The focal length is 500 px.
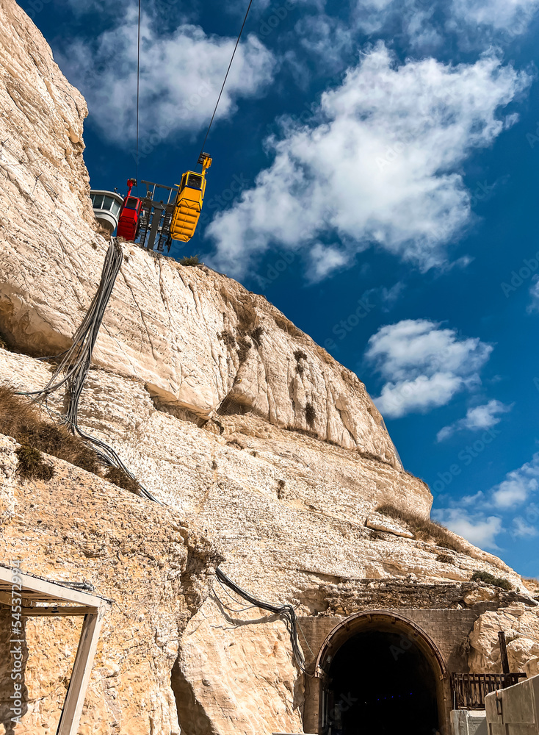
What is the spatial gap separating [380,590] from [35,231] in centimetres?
1573

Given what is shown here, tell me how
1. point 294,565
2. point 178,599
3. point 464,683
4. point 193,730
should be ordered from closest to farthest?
point 178,599 < point 193,730 < point 464,683 < point 294,565

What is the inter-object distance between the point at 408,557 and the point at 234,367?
12580 mm

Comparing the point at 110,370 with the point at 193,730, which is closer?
the point at 193,730

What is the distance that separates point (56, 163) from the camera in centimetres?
1842

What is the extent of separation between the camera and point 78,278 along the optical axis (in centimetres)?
1661

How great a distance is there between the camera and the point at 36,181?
1662cm

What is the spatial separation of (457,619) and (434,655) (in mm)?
1265

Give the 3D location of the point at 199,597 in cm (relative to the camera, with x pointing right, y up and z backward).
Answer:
(-141, -460, -1012)

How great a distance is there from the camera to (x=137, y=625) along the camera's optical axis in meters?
8.03

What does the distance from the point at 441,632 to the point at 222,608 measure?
21.9 feet

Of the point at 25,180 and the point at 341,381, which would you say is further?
the point at 341,381

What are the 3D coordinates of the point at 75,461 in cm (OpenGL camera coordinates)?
(-409, -199, -1062)

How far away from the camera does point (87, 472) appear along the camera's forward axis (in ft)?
28.5

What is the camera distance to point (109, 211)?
30.6 meters

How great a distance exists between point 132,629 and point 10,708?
7.43 ft

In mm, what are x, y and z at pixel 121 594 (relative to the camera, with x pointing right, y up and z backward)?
(-2298, -3518, -7832)

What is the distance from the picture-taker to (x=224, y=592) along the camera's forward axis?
48.5 feet

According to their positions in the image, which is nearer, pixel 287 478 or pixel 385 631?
pixel 385 631

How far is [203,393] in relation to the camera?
67.8ft

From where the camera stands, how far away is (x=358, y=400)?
33.2 metres

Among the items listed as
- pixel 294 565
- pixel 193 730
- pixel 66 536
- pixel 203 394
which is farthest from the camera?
pixel 203 394

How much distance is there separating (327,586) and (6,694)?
39.8 ft
